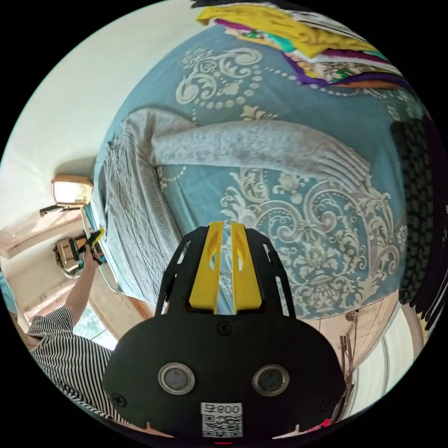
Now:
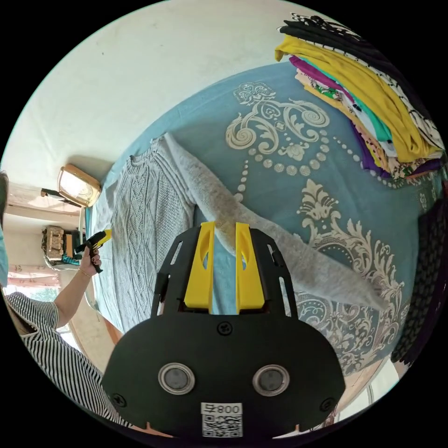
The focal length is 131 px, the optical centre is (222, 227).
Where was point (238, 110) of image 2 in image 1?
[182, 74]
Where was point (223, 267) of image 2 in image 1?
[194, 198]
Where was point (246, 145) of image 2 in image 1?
[191, 98]
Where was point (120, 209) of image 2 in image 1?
[112, 189]
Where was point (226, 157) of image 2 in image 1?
[179, 112]
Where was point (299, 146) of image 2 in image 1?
[234, 83]
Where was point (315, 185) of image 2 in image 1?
[252, 108]
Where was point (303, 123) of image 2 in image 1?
[237, 66]
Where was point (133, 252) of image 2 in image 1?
[131, 218]
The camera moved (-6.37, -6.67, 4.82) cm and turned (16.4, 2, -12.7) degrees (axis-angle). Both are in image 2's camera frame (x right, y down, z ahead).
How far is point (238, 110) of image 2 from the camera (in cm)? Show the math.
Match in image 1: (182, 74)
Lens distortion: too large to triangulate
Estimated depth ≈ 23.1 cm
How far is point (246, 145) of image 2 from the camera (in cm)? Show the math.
Match in image 1: (191, 98)
Lens distortion: too large to triangulate
Estimated depth ≈ 21.9 cm
